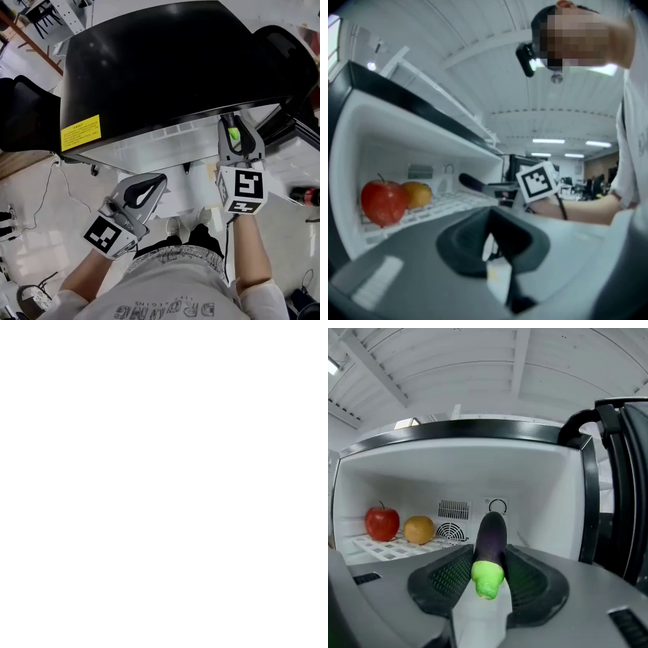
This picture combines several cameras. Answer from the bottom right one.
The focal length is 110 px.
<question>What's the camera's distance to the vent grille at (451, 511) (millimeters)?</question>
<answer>Maybe 290 millimeters.</answer>
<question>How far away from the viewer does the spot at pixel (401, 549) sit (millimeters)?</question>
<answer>161 millimeters from the camera.</answer>
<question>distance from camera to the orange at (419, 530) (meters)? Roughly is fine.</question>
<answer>Its depth is about 0.19 meters.</answer>
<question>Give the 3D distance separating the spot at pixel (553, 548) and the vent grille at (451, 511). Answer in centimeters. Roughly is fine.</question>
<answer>Around 26 centimeters.</answer>
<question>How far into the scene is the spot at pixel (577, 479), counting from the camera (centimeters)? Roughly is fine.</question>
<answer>The depth is 8 centimeters.</answer>
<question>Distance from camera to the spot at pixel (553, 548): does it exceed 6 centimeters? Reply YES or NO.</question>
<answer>YES.</answer>
